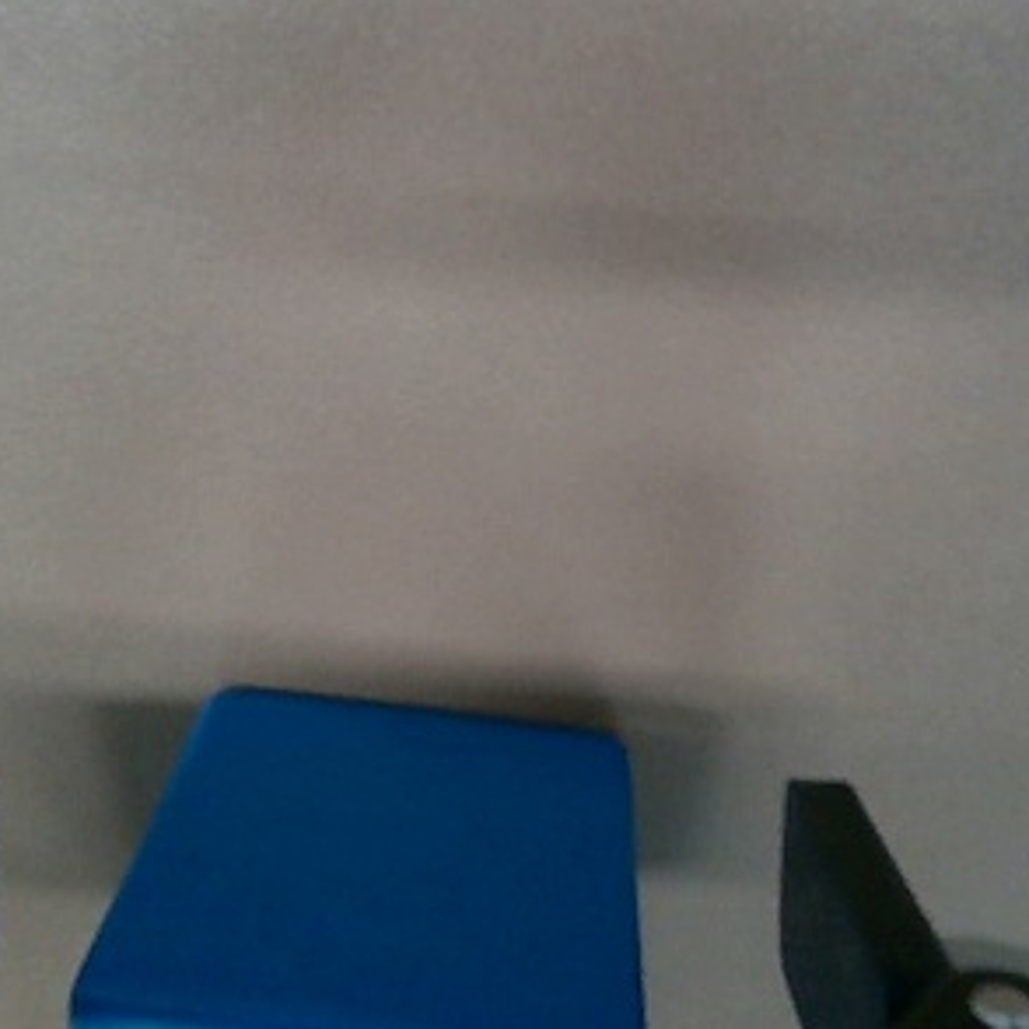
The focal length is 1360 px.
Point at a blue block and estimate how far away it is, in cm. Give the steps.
Position in the image: (369, 936)
Edges: (106, 922), (635, 922)
Size in the image = 635 - 106 = 529 px
Physical size ≈ 5.0 cm
Depth = focal length · physical size / size in the image = 1360 · 5.0 / 529 = 12.9 cm
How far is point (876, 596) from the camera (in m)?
0.152
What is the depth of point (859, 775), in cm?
15.8
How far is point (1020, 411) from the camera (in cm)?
14.4
